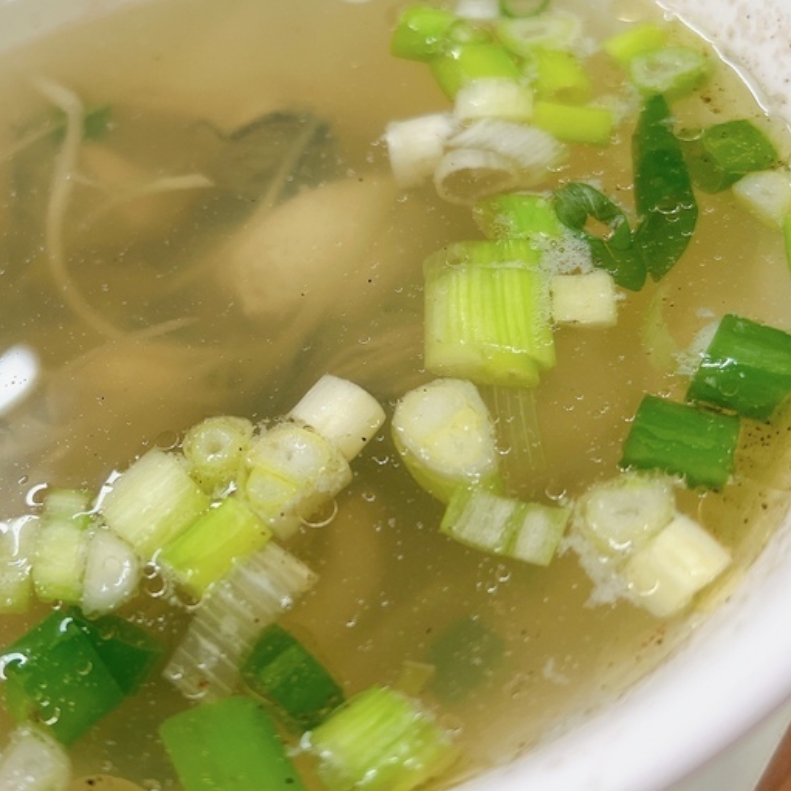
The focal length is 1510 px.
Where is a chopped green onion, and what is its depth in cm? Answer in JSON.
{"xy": [661, 189], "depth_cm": 14.0}
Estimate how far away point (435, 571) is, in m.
0.12
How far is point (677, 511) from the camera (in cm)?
11.9
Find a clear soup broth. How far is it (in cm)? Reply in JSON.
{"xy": [232, 299], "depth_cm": 14.9}
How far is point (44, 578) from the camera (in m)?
0.13
